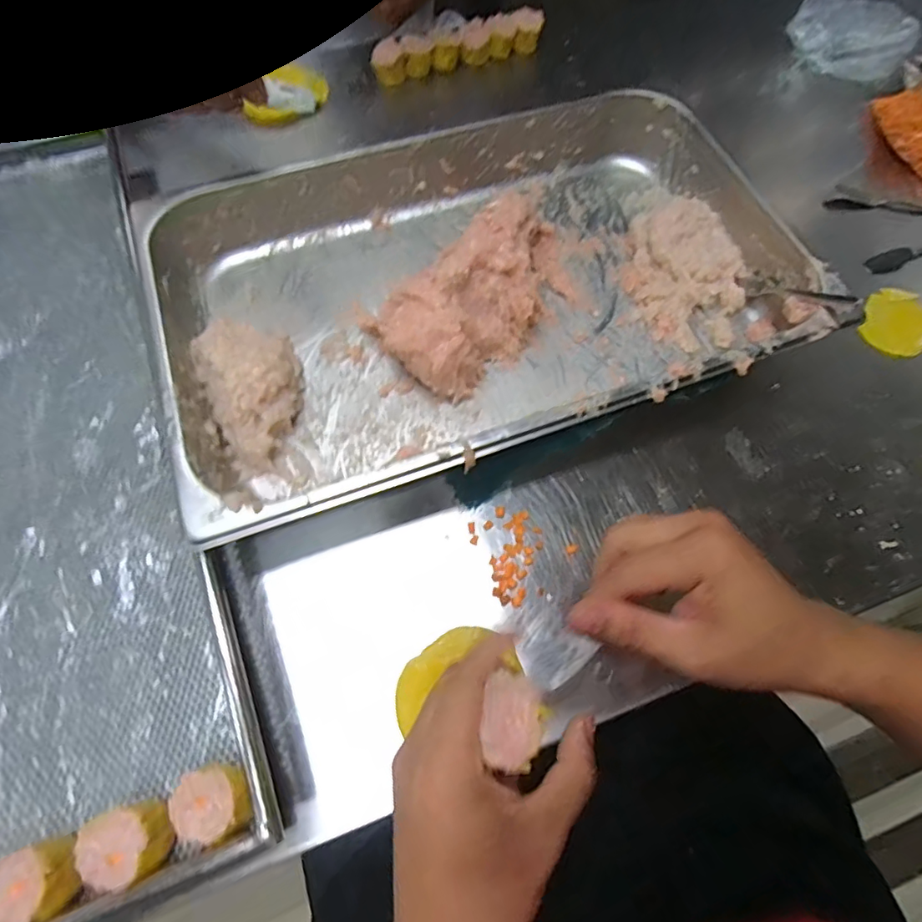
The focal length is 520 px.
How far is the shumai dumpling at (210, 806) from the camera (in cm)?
29.4
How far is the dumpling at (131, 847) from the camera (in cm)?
28.7
